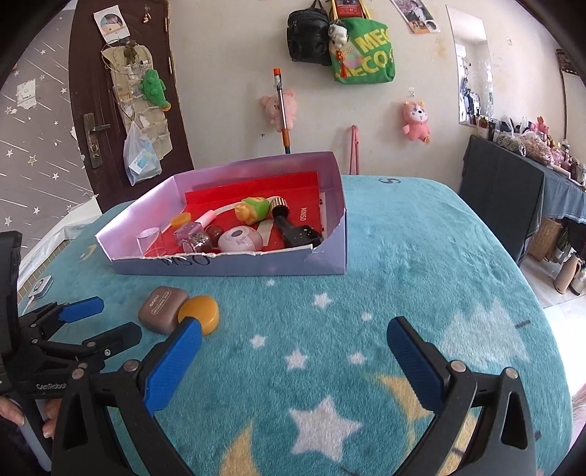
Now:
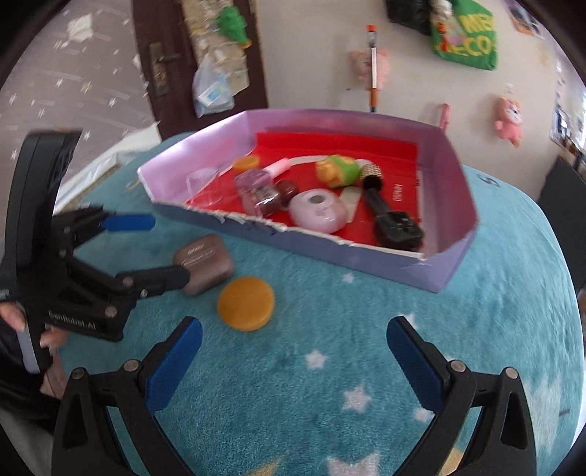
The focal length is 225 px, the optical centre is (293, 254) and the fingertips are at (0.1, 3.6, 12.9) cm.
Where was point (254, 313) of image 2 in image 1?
[205, 317]
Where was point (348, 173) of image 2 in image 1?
[260, 209]
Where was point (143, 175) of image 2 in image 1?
[100, 240]
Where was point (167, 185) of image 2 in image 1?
[121, 246]
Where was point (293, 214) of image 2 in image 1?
[221, 248]
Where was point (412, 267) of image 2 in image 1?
[311, 258]
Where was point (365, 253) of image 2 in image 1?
[276, 259]
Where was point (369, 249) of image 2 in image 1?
[275, 253]
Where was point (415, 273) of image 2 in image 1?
[318, 263]
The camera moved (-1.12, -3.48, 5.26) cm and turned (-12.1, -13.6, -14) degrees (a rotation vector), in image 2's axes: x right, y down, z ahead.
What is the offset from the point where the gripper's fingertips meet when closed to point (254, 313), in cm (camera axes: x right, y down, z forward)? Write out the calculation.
Same point in image 1: (205, 317)
Lens distortion: small
With the camera's turn undone = (205, 317) rotated by (12.1, 13.6, 14) degrees = (258, 251)
Shift in y = 251 − 313 = -62 px
Pixels from centre = 251 − 254 = -3 px
Depth = (focal length × move down − pixels from centre × move ahead) / shift = (225 × (-3.48) − (-3) × 5.26) / (-62) = (-783 − (-15.78)) / (-62) = -767.22 / (-62) = 12.4 cm
Right of the camera ≈ -2.2 cm
Down from the camera ≈ 3.4 cm
From the fingertips = (right, down, depth) − fingertips = (-2.2, 3.4, 12.4) − (0.1, 3.6, 12.9) = (-2.3, -0.2, -0.5) cm
Between the fingers? maybe
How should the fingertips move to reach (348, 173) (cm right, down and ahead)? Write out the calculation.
Same point in image 1: (260, 209)
Lens distortion: too large to triangulate
Estimated depth ≈ 21.3 cm
Right of the camera ≈ 5.5 cm
Down from the camera ≈ -8.2 cm
From the fingertips = (right, down, depth) − fingertips = (5.5, -8.2, 21.3) − (0.1, 3.6, 12.9) = (5.4, -11.8, 8.4) cm
Between the fingers? no
